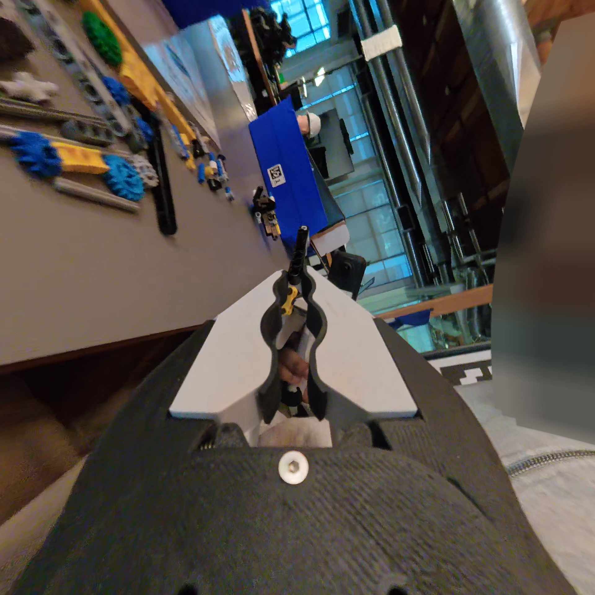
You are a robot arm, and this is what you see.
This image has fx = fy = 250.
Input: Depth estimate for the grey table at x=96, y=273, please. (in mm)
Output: About 103 millimeters
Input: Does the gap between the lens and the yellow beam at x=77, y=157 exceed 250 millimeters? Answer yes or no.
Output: No
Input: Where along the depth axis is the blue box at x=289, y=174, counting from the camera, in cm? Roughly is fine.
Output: About 52 centimeters
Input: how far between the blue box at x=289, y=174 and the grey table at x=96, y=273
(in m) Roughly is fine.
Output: About 0.49 meters
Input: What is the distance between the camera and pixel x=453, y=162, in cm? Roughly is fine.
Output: About 420 centimeters
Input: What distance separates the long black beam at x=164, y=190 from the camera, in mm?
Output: About 153 millimeters
